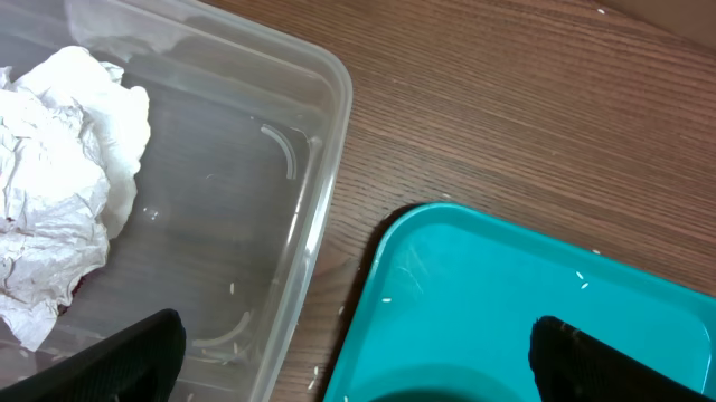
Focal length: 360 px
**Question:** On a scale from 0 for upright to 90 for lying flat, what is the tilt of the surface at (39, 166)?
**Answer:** roughly 80°

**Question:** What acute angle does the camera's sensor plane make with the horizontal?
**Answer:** roughly 9°

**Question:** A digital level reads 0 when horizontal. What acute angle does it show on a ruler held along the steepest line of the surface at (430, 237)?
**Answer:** roughly 0°

